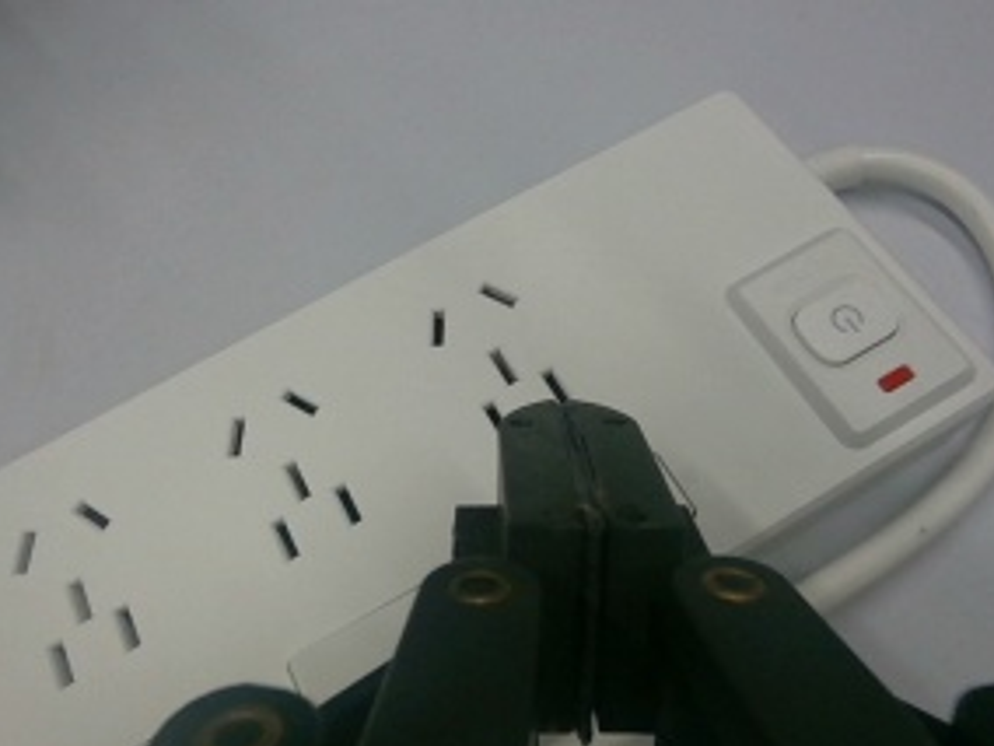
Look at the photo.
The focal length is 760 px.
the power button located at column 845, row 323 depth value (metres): 0.139
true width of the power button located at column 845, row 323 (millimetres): 17
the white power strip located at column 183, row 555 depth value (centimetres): 13.9
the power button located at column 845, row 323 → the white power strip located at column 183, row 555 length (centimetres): 12.8
